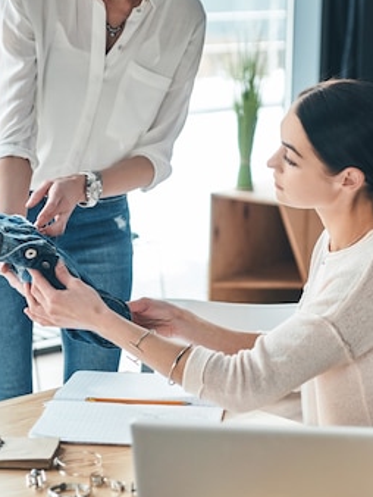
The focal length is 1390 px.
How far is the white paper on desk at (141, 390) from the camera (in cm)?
220.9
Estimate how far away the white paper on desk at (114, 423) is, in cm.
207.4
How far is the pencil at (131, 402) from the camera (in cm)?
214.3
